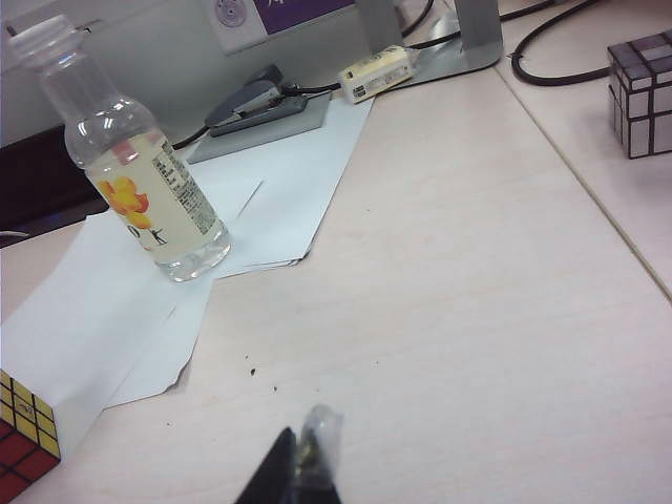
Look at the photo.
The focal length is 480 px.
Along the camera's viewing axis, point [5, 369] is 394mm out.
Of point [269, 231] and point [588, 229], the camera is farther from point [269, 231].
From point [269, 231] to point [588, 229] it is 245mm.
Out of point [616, 291] and point [613, 455], the one further from the camera is point [616, 291].
The depth at point [99, 171] is 335mm.
Point [71, 405] appears at a camera distance of 330mm.
